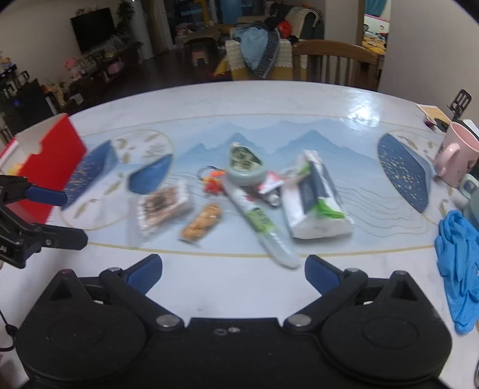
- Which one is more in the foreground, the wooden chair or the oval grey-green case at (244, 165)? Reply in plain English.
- The oval grey-green case is nearer.
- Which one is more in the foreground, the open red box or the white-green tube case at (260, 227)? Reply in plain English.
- The white-green tube case is nearer.
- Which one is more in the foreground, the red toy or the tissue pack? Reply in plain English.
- The tissue pack is nearer.
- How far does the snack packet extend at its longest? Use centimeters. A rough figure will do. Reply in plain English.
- close to 6 cm
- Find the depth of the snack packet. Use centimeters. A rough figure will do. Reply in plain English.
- About 25 cm from the camera.
